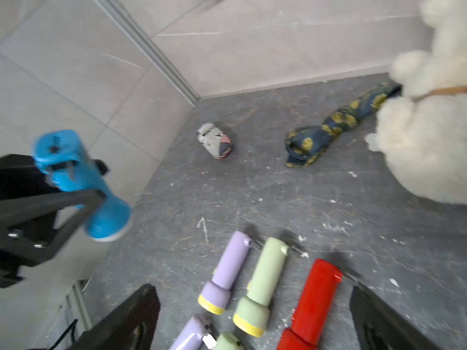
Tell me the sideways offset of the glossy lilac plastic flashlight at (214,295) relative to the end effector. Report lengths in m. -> Left 0.067 m
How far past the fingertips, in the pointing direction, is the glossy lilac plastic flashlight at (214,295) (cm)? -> 13.9 cm
